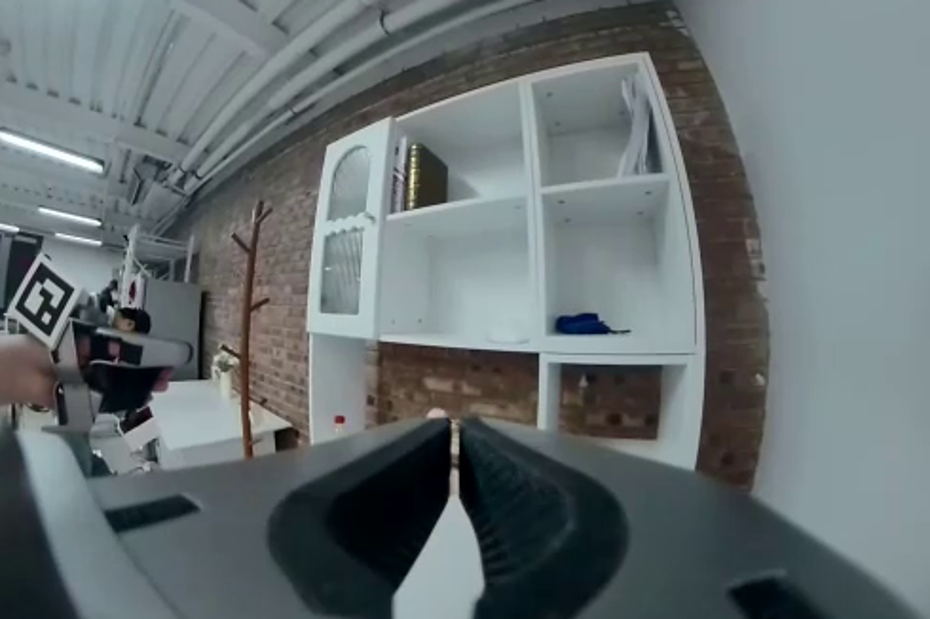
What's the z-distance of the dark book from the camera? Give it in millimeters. 816 mm
